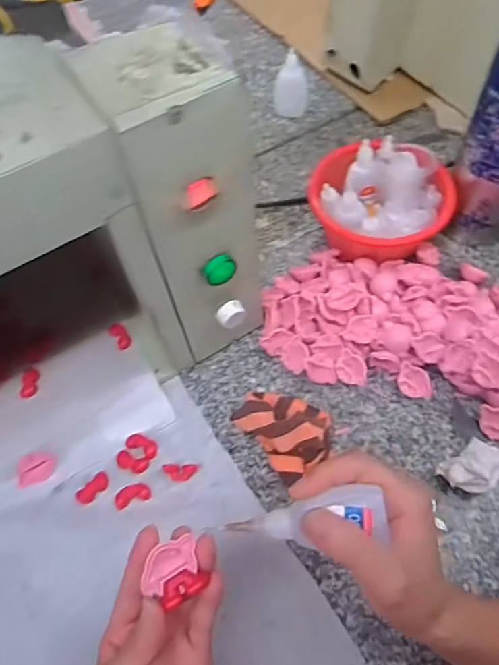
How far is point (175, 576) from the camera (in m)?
0.288
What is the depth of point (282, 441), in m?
0.440
